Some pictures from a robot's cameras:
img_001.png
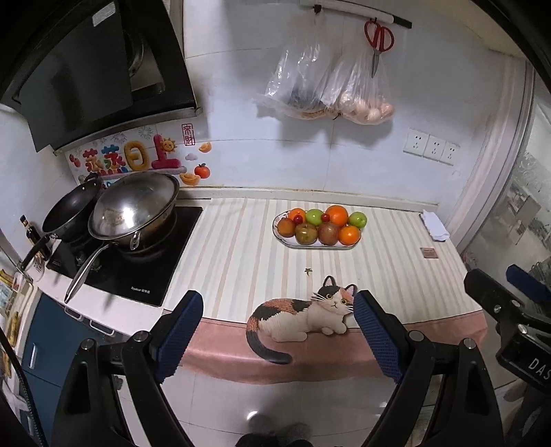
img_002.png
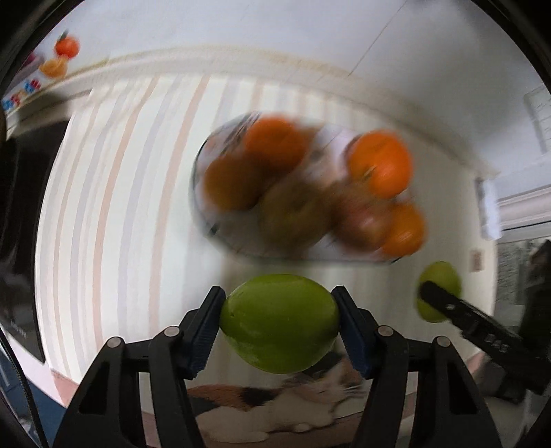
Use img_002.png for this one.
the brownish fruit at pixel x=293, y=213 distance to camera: 17.7 cm
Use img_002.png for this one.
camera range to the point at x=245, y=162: 18.2 cm
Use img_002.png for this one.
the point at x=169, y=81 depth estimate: 22.8 cm
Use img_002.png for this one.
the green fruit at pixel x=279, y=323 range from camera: 8.5 cm
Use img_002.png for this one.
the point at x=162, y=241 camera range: 20.7 cm
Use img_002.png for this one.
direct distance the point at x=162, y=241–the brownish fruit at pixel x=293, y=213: 14.4 cm
